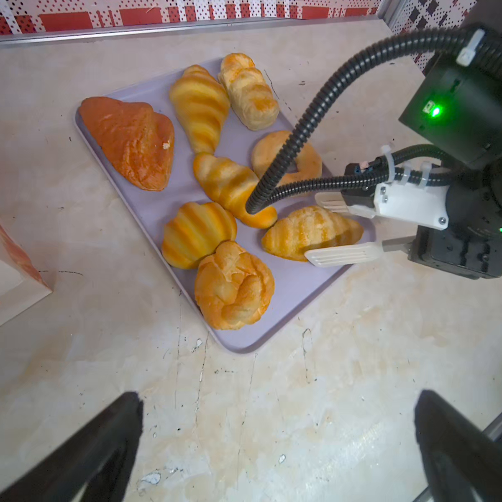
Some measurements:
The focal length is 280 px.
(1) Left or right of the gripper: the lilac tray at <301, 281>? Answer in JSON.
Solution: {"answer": "right"}
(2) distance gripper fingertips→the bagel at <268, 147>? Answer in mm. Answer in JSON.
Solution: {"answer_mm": 355}
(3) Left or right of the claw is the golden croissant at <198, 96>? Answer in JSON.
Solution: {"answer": "left"}
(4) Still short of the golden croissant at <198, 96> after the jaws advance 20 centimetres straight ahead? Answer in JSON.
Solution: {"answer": true}
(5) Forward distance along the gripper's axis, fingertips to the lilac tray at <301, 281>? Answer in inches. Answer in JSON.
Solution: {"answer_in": 9.8}
